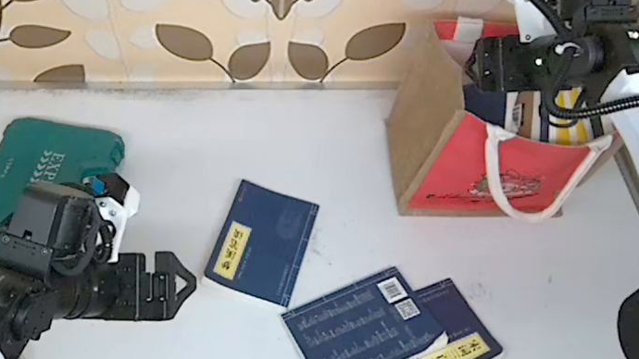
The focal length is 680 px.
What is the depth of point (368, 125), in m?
1.149
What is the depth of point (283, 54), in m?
1.209
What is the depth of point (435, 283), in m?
0.966
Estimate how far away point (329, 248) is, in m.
1.007
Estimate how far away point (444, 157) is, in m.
0.933
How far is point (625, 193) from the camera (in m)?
1.079
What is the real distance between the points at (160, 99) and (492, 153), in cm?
58.2
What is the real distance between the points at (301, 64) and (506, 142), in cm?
45.5
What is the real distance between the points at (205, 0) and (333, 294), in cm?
51.4
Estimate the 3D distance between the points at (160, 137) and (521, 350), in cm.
64.1
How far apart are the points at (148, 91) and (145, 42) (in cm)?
8.8
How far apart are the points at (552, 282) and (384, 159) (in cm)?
30.4
